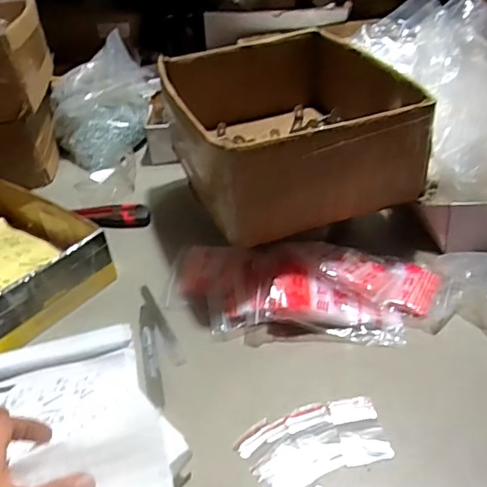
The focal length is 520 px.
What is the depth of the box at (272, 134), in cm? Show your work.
Edge pixels: (174, 151), (436, 102)
Real size across the view ≈ 33.7 cm
Apparent size = √((436 − 174)² + (151 − 102)²) = 267 px
Distance from the camera = focal length × real size ÷ apparent size = 520 × 33.7 ÷ 267 = 65.6 cm
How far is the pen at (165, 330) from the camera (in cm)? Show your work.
Edge pixels: (143, 285), (181, 365)
Real size across the view ≈ 9.9 cm
Apparent size = √((181 − 143)² + (365 − 285)²) = 89 px
Distance from the camera = focal length × real size ÷ apparent size = 520 × 9.9 ÷ 89 = 57.8 cm
